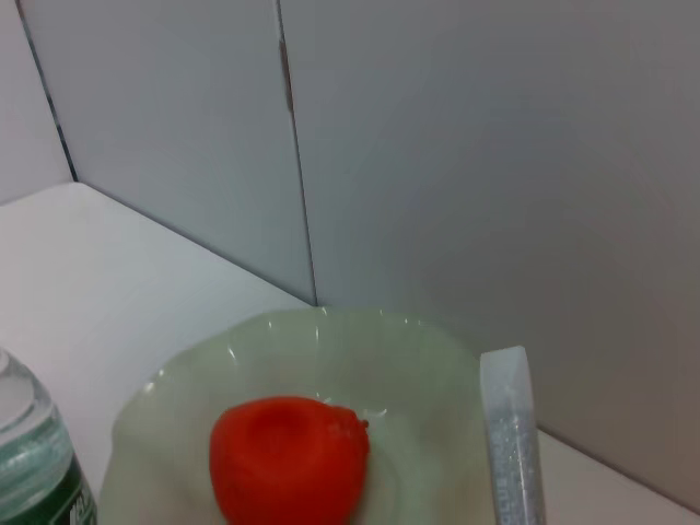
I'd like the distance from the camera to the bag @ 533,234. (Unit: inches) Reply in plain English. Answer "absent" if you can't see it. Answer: absent
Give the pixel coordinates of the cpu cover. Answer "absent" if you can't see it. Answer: absent
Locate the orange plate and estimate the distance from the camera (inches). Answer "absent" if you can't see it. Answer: absent
